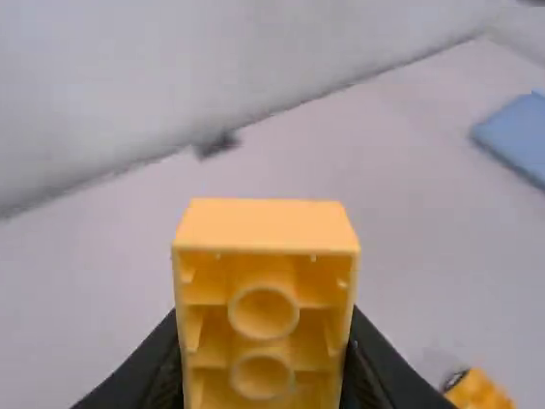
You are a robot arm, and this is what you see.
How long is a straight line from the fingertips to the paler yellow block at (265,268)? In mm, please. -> 32 mm
